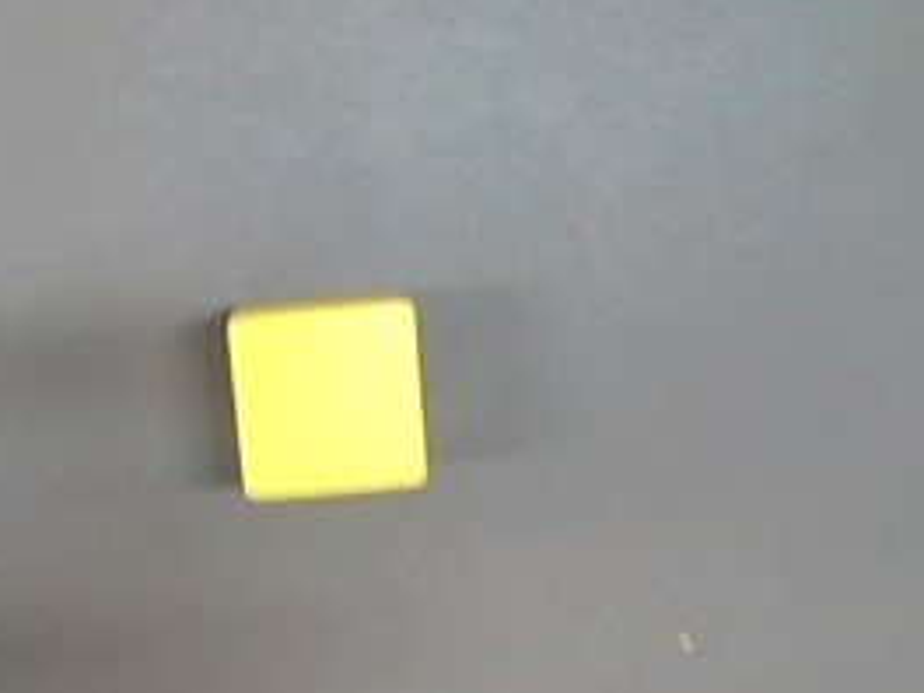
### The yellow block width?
Best guess: 49 millimetres.

